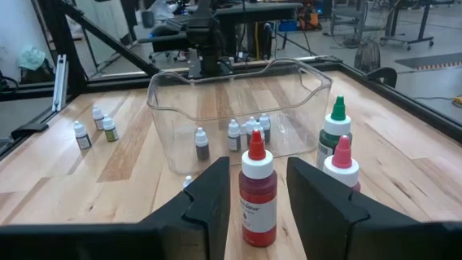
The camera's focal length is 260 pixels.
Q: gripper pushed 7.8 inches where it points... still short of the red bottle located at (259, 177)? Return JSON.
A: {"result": false}
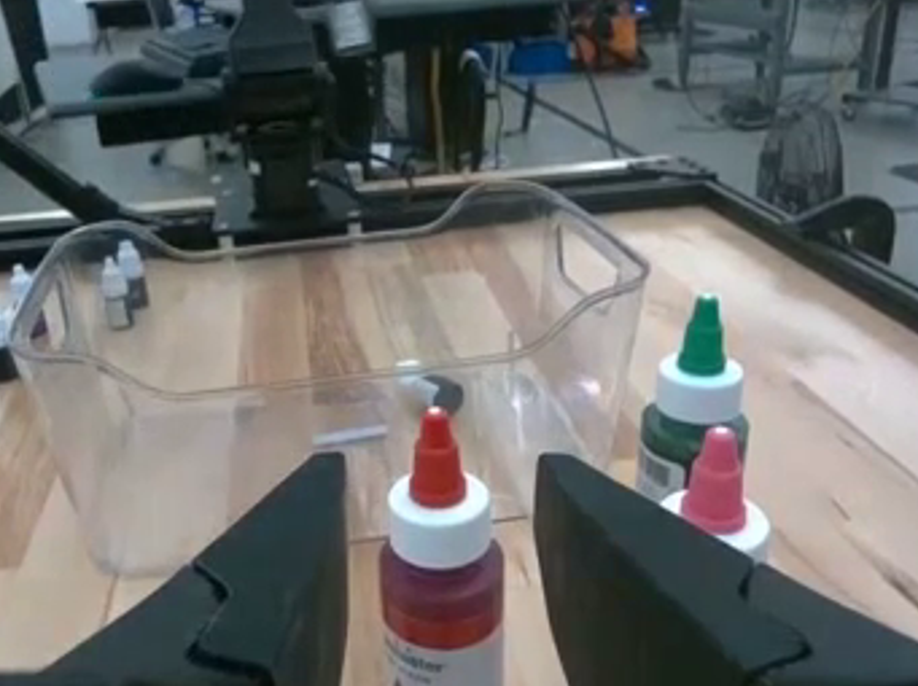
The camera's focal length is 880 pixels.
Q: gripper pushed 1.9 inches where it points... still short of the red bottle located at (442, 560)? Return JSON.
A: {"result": true}
